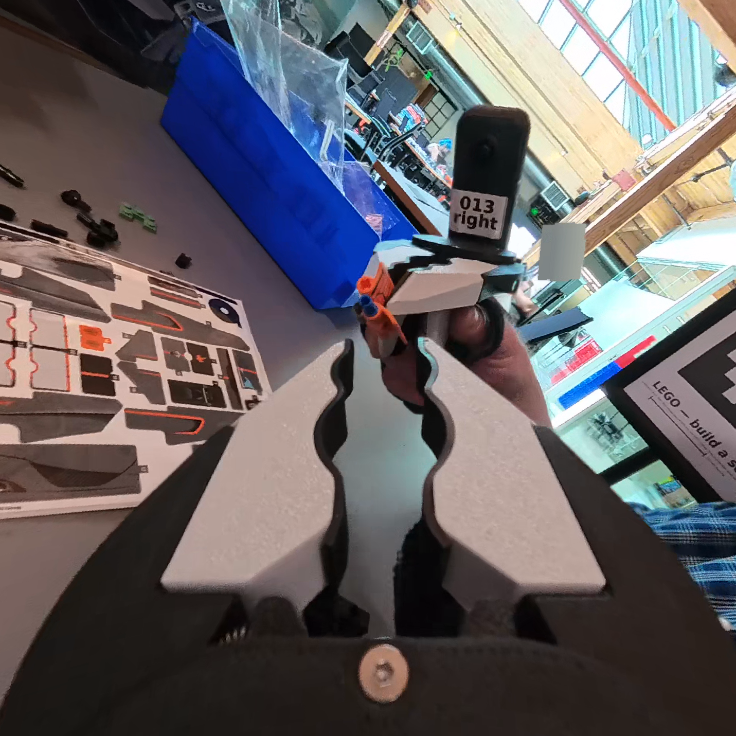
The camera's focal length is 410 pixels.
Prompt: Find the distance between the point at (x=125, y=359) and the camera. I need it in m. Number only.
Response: 0.224

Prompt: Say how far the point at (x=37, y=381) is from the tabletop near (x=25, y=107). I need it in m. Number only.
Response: 0.253

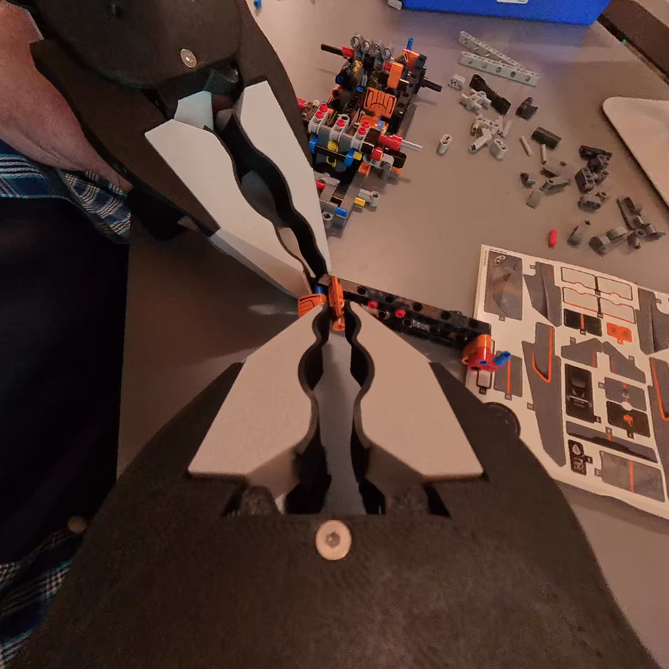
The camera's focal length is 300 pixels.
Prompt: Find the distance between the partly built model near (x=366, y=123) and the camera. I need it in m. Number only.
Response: 0.212

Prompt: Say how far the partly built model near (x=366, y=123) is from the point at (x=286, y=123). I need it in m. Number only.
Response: 0.093

